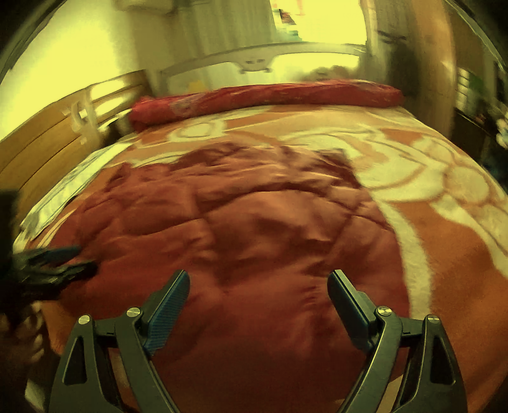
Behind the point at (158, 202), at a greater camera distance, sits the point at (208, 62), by 108.6 centimetres.
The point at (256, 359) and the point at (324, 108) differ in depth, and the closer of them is the point at (256, 359).
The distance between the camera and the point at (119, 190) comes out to 24.5 centimetres.
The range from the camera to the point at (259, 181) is 19.3 centimetres.
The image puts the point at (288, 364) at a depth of 8.7 centimetres.
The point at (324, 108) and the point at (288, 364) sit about 100.0 centimetres from each other.
